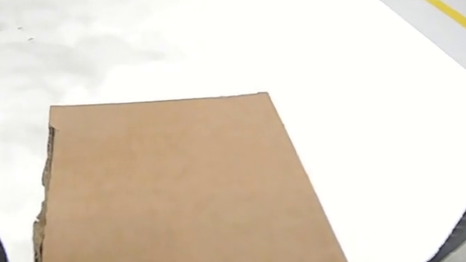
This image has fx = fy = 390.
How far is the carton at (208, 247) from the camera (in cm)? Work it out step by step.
Real span ~ 8.0 cm
Endpoints: (34, 259), (337, 239)
Span in pixels = sqrt((337 - 34)**2 + (259 - 239)**2) = 304 px
Distance = focal length * real span / span in pixels = 390 * 8.0 / 304 = 10.3 cm
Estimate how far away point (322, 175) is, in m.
0.230
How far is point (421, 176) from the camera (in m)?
0.231
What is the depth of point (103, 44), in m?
0.320
